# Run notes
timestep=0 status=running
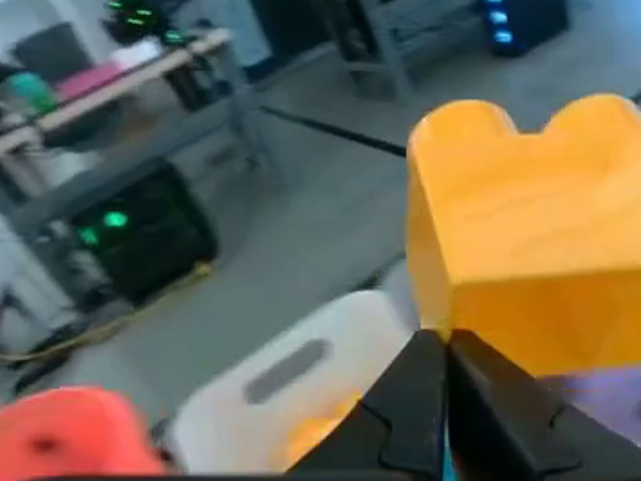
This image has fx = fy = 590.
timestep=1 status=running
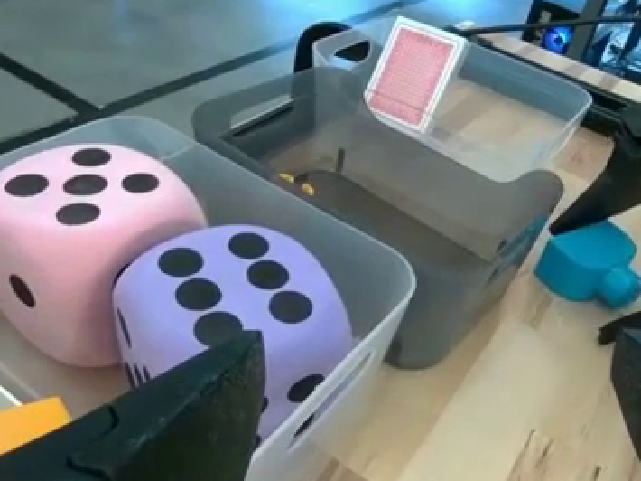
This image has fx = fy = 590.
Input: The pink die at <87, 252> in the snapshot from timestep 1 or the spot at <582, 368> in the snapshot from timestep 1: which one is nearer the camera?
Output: the pink die at <87, 252> in the snapshot from timestep 1
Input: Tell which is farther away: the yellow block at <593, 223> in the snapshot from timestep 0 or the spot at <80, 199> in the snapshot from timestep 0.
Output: the spot at <80, 199> in the snapshot from timestep 0
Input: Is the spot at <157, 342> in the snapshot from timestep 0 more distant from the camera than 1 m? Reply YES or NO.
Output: YES
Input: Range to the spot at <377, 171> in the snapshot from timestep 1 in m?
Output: about 0.44 m
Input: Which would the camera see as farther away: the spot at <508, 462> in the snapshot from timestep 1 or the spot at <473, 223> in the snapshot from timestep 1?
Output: the spot at <473, 223> in the snapshot from timestep 1
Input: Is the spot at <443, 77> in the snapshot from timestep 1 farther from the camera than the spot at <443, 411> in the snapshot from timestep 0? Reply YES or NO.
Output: YES
